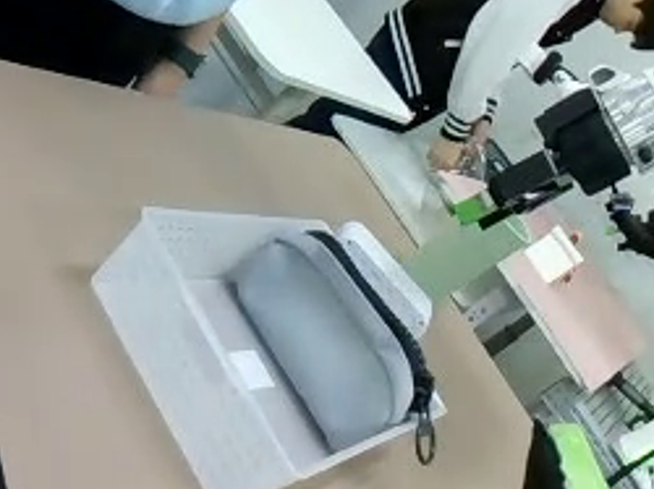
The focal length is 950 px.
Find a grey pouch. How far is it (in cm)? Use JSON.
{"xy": [349, 359], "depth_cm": 75.7}
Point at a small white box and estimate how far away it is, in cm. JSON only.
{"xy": [239, 424], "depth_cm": 59.3}
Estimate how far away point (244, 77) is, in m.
1.620
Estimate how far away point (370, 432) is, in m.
0.735
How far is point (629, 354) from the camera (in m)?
2.209
